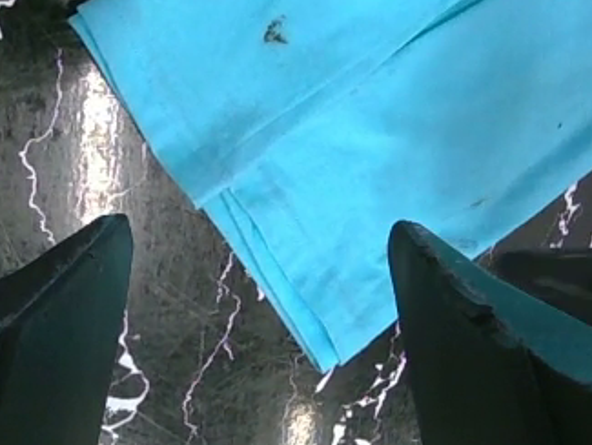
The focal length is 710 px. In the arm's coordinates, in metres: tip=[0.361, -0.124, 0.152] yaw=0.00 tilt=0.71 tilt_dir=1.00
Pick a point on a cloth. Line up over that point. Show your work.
Cloth: at (434, 26)
Where the gripper would land: (108, 98)
Offset right in the image ≈ 0.147 m
Offset up in the image ≈ 0.022 m
Image right, in the arm's axes = (cos(yaw), sin(yaw)) = (cos(0.00), sin(0.00)) = (1.000, 0.000)
Image up, in the arm's axes = (-sin(yaw), cos(yaw)) = (0.000, 1.000)
Move = offset right × image right + offset up × image up = 0.147 × (1.000, 0.000) + 0.022 × (0.000, 1.000) = (0.147, 0.022) m
Target = tip + move = (0.361, -0.124) + (0.147, 0.022) = (0.508, -0.102) m
Length of the move = √(0.147² + 0.022²) = 0.149 m
Lined up before moving (within 0.02 m)? 0.149 ≥ 0.02, so no
